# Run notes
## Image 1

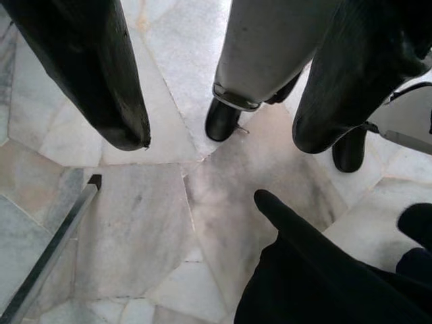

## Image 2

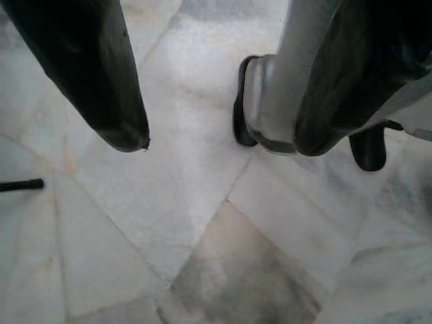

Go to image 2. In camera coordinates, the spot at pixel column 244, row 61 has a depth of 23.3 inches.
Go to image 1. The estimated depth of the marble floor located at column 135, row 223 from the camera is 25.0 inches.
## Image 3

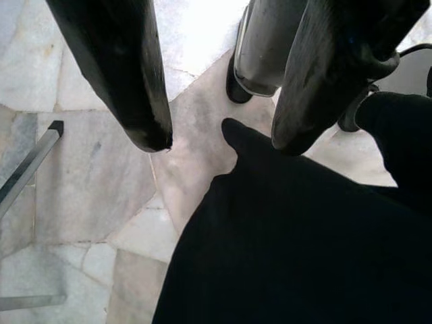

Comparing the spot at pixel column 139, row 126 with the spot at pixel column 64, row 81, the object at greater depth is the spot at pixel column 64, row 81.
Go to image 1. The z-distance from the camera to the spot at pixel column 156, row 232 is 25.0 inches.
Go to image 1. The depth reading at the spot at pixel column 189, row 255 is 25.0 inches.
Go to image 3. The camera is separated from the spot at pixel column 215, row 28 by 23.5 inches.
